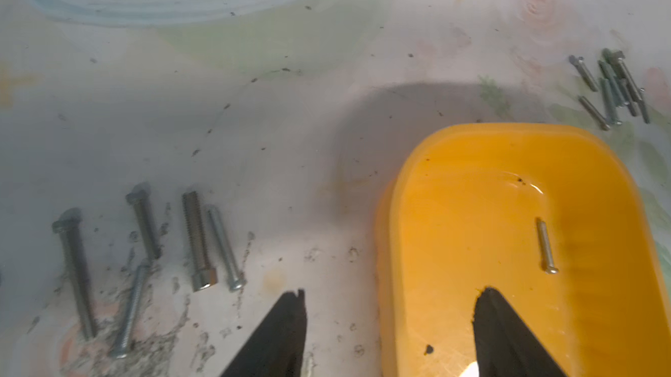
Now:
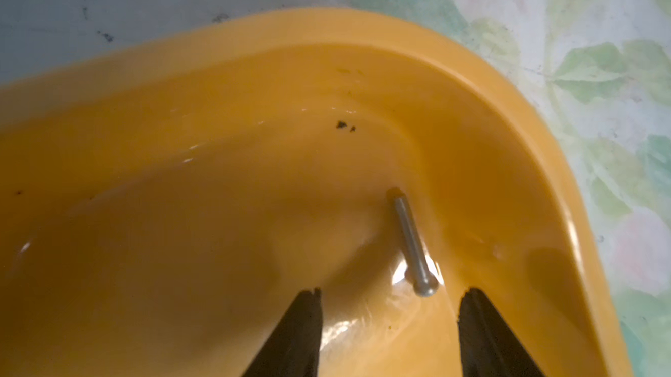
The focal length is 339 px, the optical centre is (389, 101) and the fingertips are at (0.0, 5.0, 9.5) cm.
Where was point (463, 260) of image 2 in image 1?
[567, 264]
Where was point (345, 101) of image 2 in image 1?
[524, 170]
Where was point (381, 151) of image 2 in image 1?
[534, 199]
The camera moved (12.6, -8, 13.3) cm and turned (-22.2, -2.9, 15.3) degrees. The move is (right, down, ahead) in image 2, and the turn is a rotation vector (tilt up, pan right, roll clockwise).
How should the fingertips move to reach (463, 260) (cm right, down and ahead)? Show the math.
Same point in image 1: (567, 264)
Lens distortion: small
With the camera's turn undone = (567, 264) rotated by (22.2, 2.9, -15.3) degrees = (593, 75)
Disparity in y = 75 − 260 = -185 px
Pixels from centre = 75 − 101 = -26 px
Depth = (focal length × move down − pixels from centre × move ahead) / disparity = (339 × (-8) − (-26) × 13.3) / (-185) = (-2712 − (-345.8)) / (-185) = -2366.2 / (-185) = 12.8 cm
Right of the camera ≈ 2.8 cm
Down from the camera ≈ 5.6 cm
Offset = (right, down, depth) − fingertips = (2.8, 5.6, 12.8) − (0.0, 5.0, 9.5) = (2.8, 0.6, 3.3) cm
If I closed now, would that point be between the fingertips? no
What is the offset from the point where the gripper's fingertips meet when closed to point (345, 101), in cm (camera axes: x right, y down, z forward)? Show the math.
Same point in image 1: (524, 170)
Lens distortion: small
With the camera's turn undone = (524, 170) rotated by (22.2, 2.9, -15.3) degrees = (543, -4)
Disparity in x = 543 − 345 = 198 px
Pixels from centre = 543 − 389 = 154 px
Depth = (focal length × move right − pixels from centre × move ahead) / disparity = (339 × 12.6 − 154 × 13.3) / 198 = (4271.4 − 2048.2) / 198 = 2223.2 / 198 = 11.2 cm
Right of the camera = (x − centre x) × depth / focal length = (345 − 389) × 11.2 / 339 = -1.5 cm
Down from the camera = (y − centre y) × depth / focal length = (101 − 101) × 11.2 / 339 = 0.0 cm
Offset = (right, down, depth) − fingertips = (-1.5, 0.0, 11.2) − (0.0, 5.0, 9.5) = (-1.5, -5.0, 1.7) cm
If I closed now, would that point be between the fingertips? no
